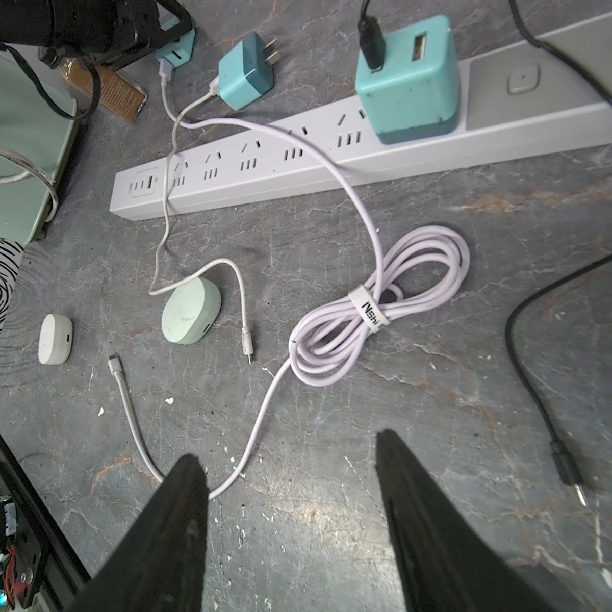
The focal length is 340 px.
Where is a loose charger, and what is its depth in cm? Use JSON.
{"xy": [244, 70], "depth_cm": 32.1}
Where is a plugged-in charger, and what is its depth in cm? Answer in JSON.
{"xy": [407, 89], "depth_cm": 17.4}
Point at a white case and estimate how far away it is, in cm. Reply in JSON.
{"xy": [54, 337], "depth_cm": 45.7}
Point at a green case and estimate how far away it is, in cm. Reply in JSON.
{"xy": [190, 313], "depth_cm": 29.9}
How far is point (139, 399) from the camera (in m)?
0.356
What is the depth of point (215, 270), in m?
0.331
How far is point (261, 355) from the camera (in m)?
0.279
